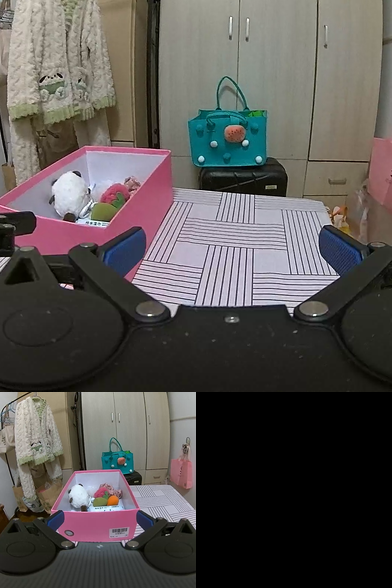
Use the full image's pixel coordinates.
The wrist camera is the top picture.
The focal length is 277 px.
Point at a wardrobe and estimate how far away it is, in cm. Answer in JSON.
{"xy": [272, 39], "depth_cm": 109.7}
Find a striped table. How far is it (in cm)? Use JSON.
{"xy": [235, 244], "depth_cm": 43.5}
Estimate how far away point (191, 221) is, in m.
0.49
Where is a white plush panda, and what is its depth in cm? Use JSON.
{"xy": [68, 191], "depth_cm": 41.1}
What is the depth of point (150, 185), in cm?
40.9
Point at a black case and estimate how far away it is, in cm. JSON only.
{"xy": [242, 177], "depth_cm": 106.7}
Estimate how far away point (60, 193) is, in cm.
40.7
